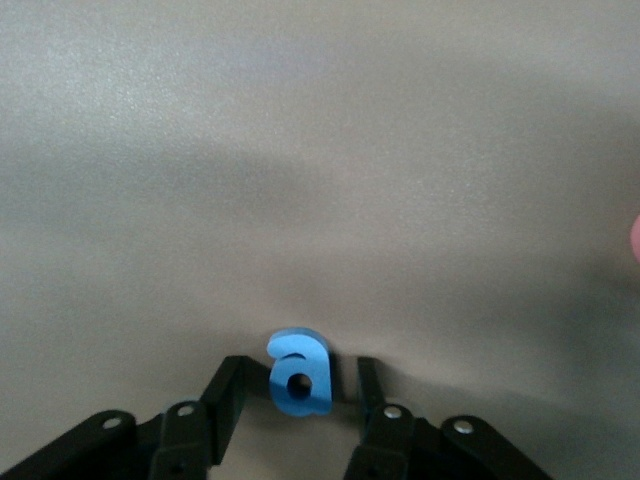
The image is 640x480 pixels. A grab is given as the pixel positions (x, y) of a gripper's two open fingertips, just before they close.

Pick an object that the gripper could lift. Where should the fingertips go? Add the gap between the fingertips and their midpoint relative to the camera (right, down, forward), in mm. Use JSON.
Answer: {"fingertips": [[243, 370], [360, 367]], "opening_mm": 46, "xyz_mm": [-8, 48, 150]}

